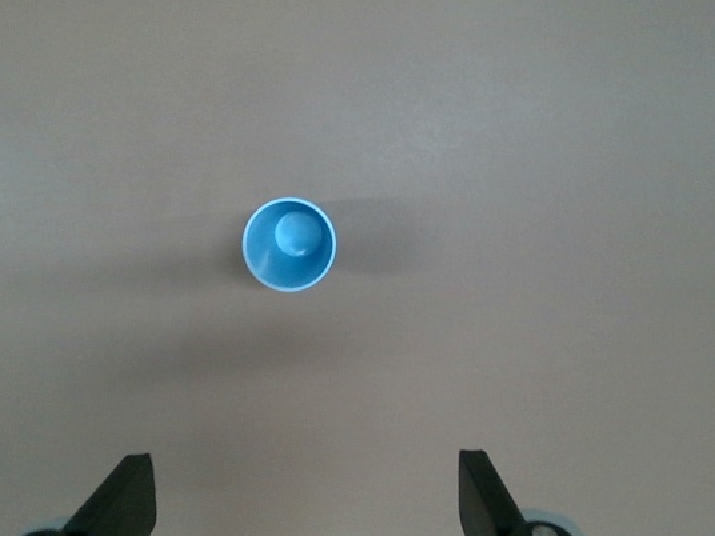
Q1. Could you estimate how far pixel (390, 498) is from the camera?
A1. It's roughly 577 millimetres from the lens.

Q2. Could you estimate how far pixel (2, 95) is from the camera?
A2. It's roughly 497 millimetres from the lens.

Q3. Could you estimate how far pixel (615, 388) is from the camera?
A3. It's roughly 562 millimetres from the lens.

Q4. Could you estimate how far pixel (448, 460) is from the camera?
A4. It's roughly 571 millimetres from the lens.

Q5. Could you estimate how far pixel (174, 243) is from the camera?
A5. It's roughly 526 millimetres from the lens.

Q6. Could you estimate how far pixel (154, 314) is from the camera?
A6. It's roughly 537 millimetres from the lens.

